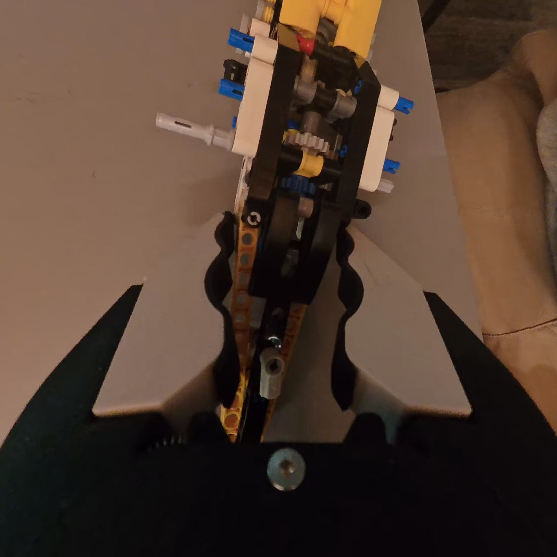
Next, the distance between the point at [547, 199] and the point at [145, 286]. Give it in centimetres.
27.4 cm
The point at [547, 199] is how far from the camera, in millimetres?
220 mm
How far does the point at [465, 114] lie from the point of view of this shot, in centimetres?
25.4 cm
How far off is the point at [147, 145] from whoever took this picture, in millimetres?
153 mm
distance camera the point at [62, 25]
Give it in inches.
5.8 in
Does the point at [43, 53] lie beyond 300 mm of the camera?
no
